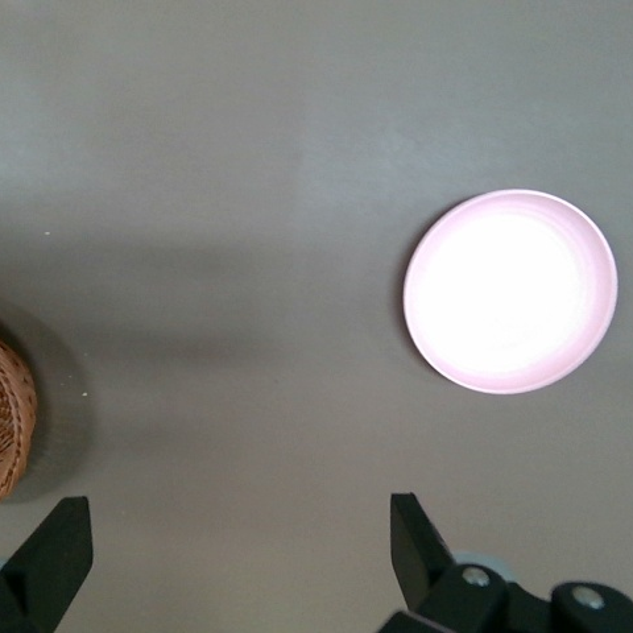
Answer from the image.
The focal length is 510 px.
depth of the pink plate: 50.1 centimetres
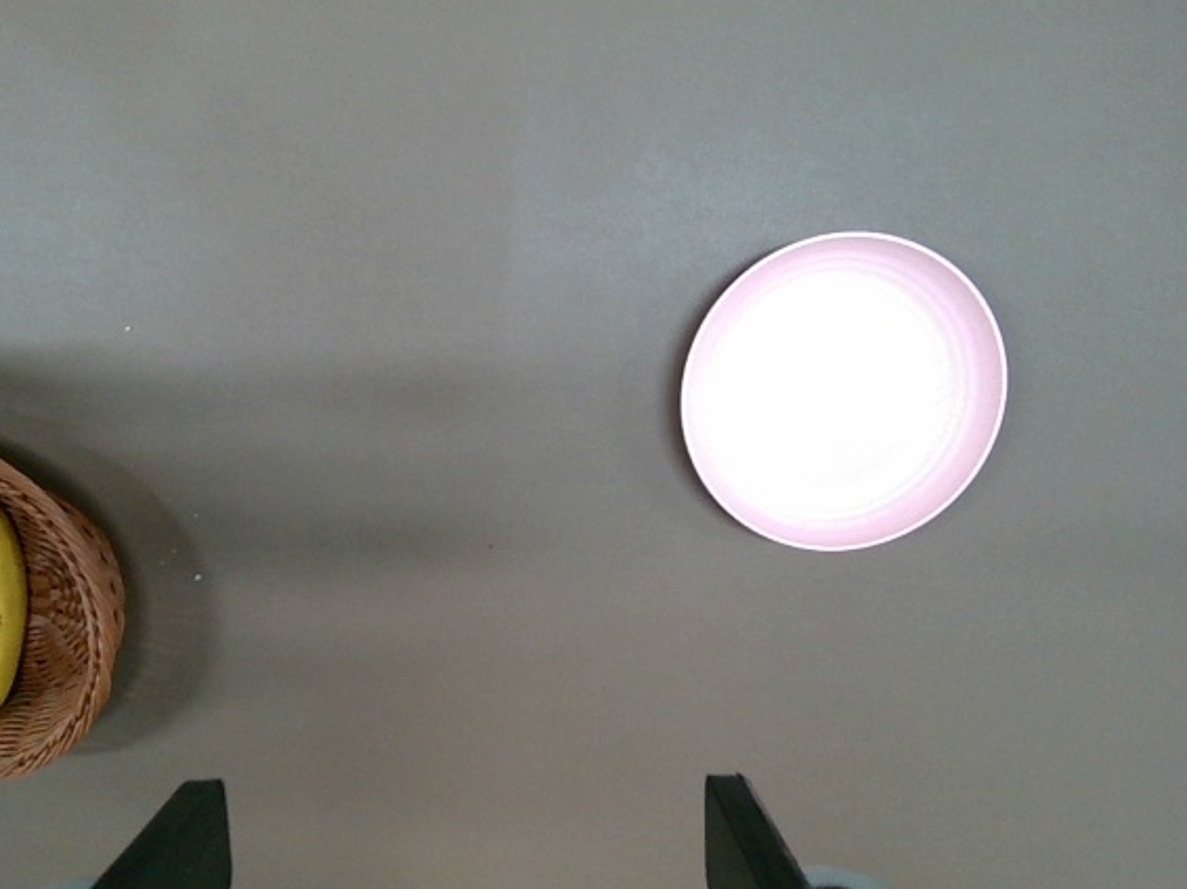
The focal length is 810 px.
depth of the wicker basket: 55.9 centimetres
